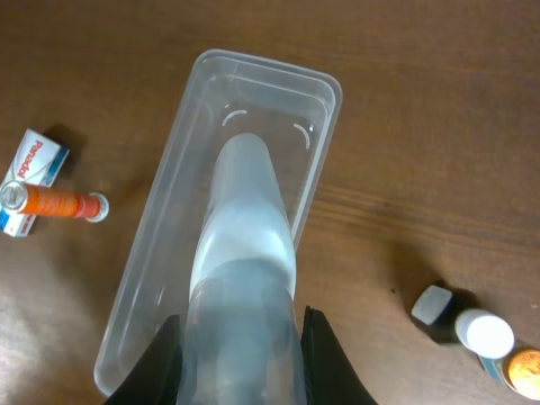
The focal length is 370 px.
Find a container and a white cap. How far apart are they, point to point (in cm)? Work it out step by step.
Container: at (271, 99), depth ≈ 36.3 cm
White cap: at (484, 331), depth ≈ 25.5 cm
Gap in the image plane ≈ 23.6 cm
Depth gap = 36.3 − 25.5 = 10.8 cm
Total distance = √(gap in the image plane² + depth gap²) = √(23.6² + 10.8²) = 26.0 cm
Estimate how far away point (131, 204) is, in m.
0.432
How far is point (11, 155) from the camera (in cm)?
46.9
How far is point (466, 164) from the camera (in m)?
0.369
